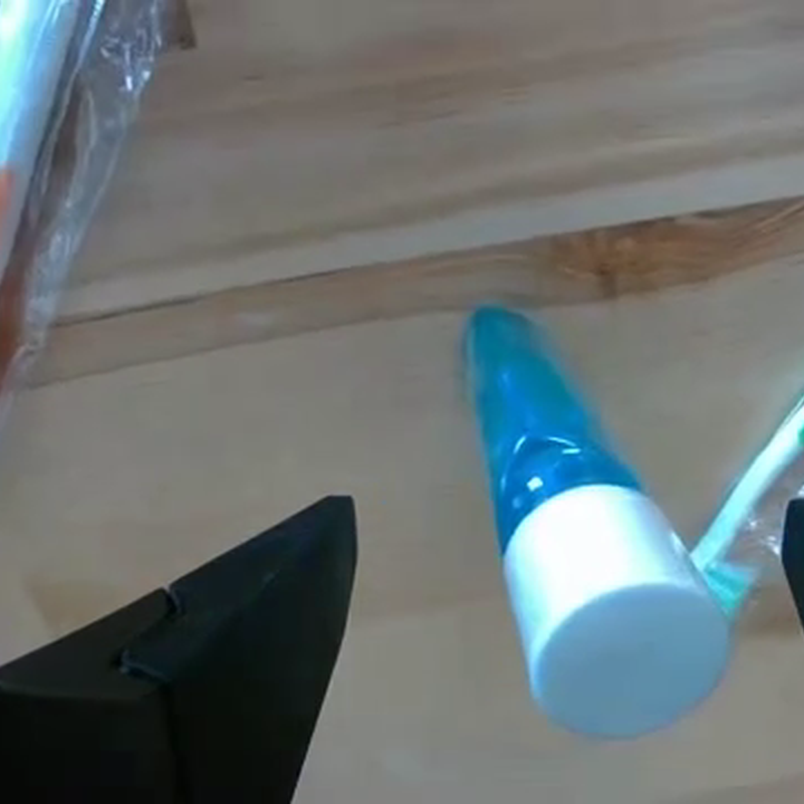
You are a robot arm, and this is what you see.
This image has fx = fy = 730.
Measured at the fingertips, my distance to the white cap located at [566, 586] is 3 centimeters.
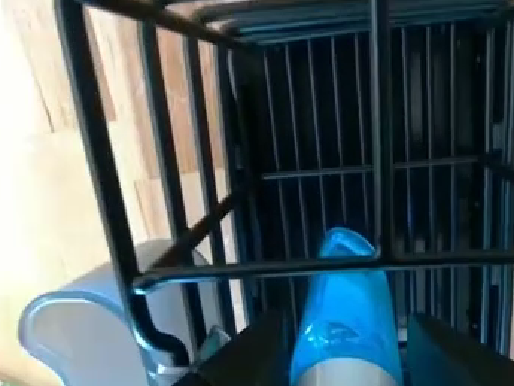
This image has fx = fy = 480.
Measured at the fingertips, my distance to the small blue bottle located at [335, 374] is 3 centimeters.
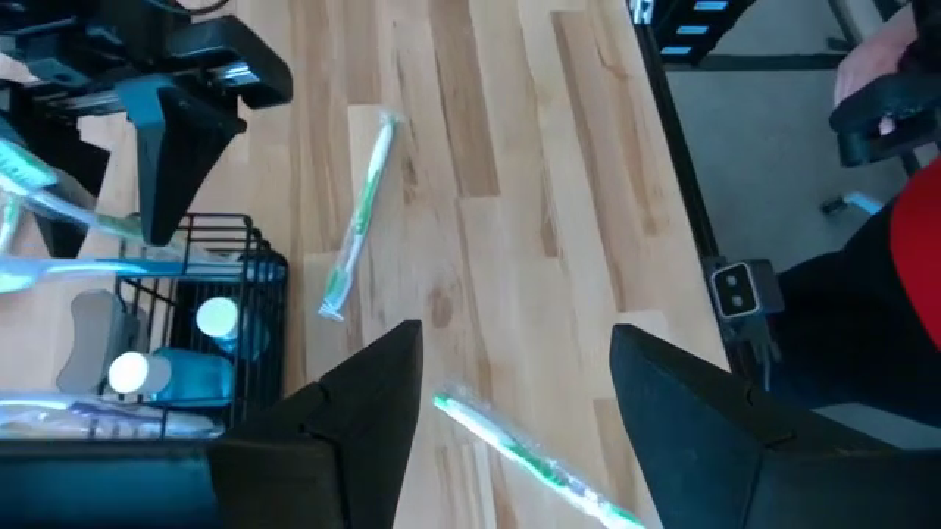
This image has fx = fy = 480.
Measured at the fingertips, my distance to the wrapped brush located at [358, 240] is 31 centimeters.
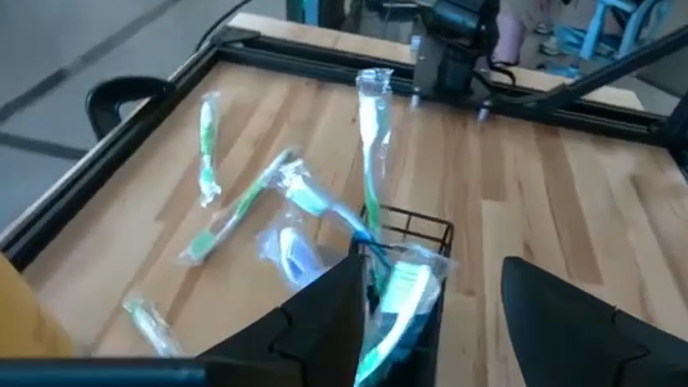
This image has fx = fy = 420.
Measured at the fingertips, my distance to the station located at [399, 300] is 8 centimeters.
